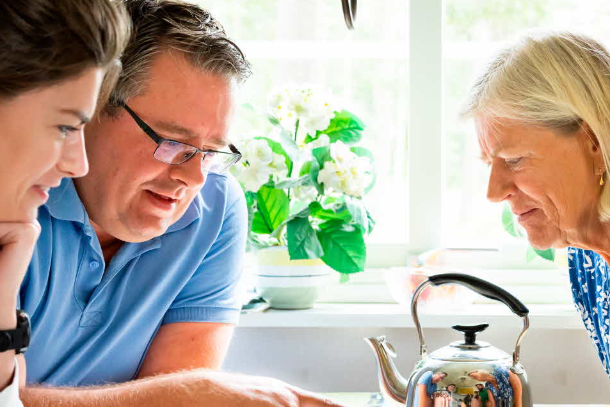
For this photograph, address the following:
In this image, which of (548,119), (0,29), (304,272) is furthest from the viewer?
(304,272)

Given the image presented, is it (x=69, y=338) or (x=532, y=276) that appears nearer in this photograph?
(x=69, y=338)

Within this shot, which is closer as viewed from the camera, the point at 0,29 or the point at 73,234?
the point at 0,29

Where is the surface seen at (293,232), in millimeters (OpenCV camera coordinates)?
(-26, 68, 2536)

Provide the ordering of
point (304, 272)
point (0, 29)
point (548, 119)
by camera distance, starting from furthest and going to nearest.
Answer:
point (304, 272) > point (548, 119) > point (0, 29)

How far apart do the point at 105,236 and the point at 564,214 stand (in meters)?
0.82

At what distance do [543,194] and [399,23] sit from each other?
1.12m

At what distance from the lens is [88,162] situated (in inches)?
74.0

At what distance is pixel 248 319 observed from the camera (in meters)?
2.55

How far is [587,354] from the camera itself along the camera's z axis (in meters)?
2.55

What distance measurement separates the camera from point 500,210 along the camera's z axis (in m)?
2.76

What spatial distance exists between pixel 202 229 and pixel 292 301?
65 cm

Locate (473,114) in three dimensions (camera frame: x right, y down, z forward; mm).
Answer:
(291, -155, 1853)

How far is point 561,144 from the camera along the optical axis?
174 centimetres

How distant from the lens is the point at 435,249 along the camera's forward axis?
8.76 feet

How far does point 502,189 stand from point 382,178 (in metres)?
1.00

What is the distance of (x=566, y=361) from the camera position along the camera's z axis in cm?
255

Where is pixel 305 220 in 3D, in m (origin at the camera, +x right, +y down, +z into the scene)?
(0.00, 0.04, 2.53)

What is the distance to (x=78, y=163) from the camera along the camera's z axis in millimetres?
1400

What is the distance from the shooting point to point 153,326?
1.98 m

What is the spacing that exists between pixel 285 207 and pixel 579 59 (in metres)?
0.99

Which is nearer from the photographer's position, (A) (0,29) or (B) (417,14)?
(A) (0,29)

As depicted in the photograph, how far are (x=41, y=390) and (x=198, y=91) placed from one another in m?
0.58
